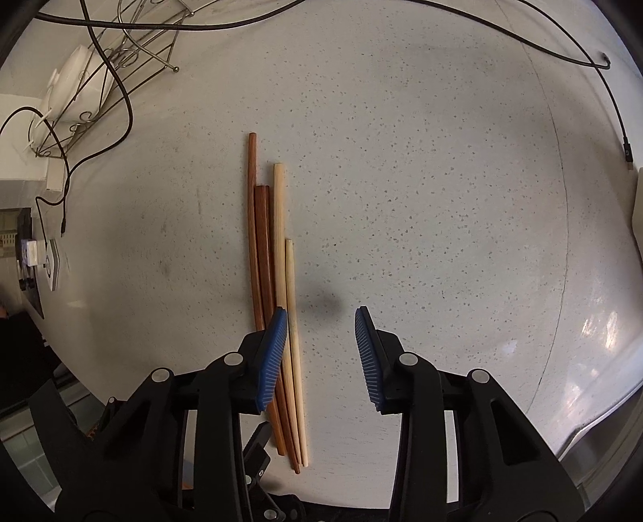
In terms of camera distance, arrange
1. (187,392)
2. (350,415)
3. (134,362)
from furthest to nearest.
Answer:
(134,362) > (350,415) > (187,392)

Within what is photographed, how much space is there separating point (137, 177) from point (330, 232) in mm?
187

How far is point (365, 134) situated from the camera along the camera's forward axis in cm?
12.8

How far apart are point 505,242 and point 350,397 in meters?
0.141

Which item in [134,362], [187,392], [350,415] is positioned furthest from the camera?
[134,362]

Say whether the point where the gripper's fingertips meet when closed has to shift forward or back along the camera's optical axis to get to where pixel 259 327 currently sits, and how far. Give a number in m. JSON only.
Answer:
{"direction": "forward", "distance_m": 0.023}

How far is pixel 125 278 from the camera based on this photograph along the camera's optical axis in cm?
18.9

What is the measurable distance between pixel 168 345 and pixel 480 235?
10.08 inches

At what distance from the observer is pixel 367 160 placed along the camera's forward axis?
12.9 centimetres

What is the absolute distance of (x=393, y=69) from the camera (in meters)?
0.117

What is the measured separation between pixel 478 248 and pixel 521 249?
32 mm

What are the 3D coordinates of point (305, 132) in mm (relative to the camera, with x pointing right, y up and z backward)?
(-8, 73, -135)

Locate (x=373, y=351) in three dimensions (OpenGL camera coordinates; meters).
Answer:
(0.020, -0.036, -0.084)

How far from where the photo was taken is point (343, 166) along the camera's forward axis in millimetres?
133

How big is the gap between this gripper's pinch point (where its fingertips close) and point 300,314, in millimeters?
23

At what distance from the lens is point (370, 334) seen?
94mm

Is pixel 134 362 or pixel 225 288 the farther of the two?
pixel 134 362

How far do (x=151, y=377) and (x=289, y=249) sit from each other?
0.333 feet

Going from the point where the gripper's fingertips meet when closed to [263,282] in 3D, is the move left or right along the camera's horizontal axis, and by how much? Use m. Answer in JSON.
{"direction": "left", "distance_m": 0.035}

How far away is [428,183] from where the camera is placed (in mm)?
123

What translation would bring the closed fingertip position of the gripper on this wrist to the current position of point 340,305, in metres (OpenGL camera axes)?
(0.011, 0.006, -0.013)

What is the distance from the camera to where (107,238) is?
0.193m

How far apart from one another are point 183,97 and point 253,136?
9.3cm

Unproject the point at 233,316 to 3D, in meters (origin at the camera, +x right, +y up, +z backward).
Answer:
(-0.060, -0.043, -0.160)

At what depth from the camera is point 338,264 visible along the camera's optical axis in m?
0.139

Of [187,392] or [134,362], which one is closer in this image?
[187,392]

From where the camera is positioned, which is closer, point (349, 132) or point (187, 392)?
point (187, 392)
